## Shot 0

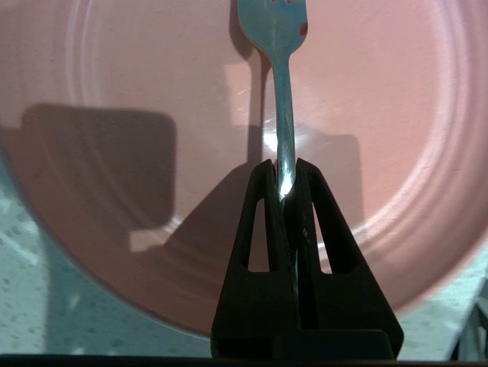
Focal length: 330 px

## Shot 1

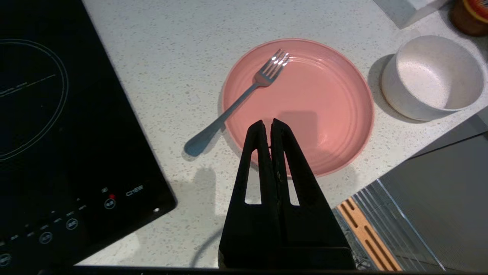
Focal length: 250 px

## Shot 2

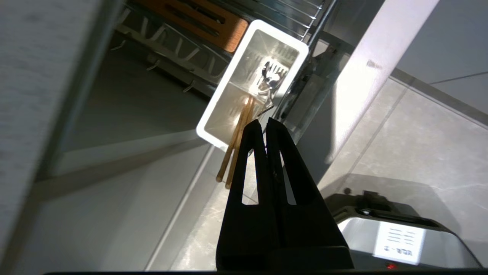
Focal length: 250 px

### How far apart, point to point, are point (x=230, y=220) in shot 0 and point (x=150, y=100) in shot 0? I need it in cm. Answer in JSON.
{"estimate_cm": 5.7}

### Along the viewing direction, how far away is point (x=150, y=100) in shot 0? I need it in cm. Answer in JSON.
{"estimate_cm": 12.8}

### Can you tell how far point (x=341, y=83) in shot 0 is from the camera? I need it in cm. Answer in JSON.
{"estimate_cm": 13.7}

